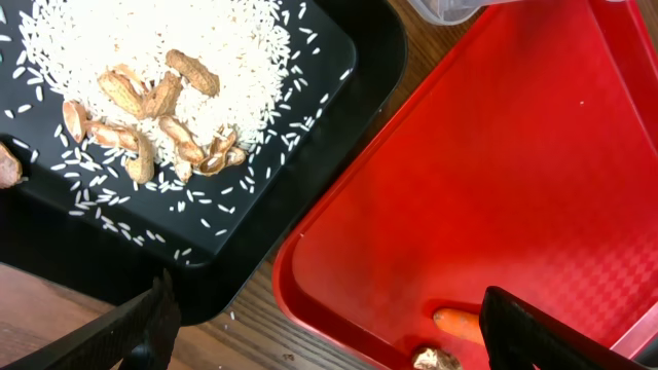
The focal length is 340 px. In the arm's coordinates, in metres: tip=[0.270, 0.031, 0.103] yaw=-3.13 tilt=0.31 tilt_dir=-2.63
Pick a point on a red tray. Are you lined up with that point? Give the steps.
Red tray: pixel (497, 193)
Going straight down, the gripper lands at: (281, 195)
Gap right in the picture: about 0.162 m
Gap up in the picture: about -0.019 m
Picture right, in the arm's axes = (cos(yaw), sin(yaw)) = (cos(-3.13), sin(-3.13)) = (-1.000, -0.012)
Picture up, in the arm's axes = (-sin(yaw), cos(yaw)) = (0.012, -1.000)
Move = gap right * picture right + gap up * picture up = 0.162 * (-1.000, -0.012) + (-0.019) * (0.012, -1.000) = (-0.162, 0.017) m
Target = tip + move = (0.270, 0.031) + (-0.162, 0.017) = (0.108, 0.048) m
Length of the move = sqrt((-0.162)^2 + 0.017^2) = 0.163 m
Lined up (within 0.02 m)? 0.163 >= 0.02, so no
